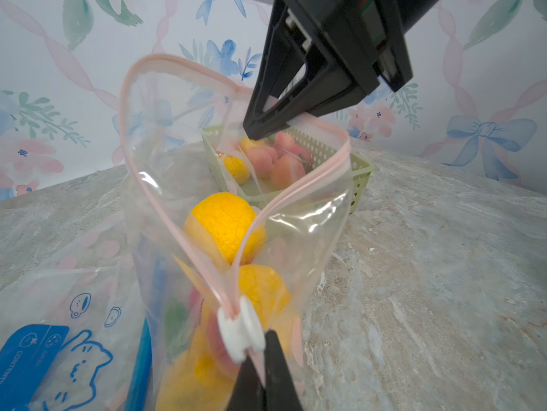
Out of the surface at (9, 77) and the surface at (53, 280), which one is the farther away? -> My answer is the surface at (9, 77).
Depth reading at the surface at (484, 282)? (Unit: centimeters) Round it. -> I'd say 30 cm.
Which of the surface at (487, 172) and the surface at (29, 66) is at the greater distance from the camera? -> The more distant is the surface at (487, 172).
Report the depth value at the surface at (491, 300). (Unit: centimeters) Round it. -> About 28 cm from the camera.
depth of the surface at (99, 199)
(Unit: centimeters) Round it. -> The depth is 41 cm.
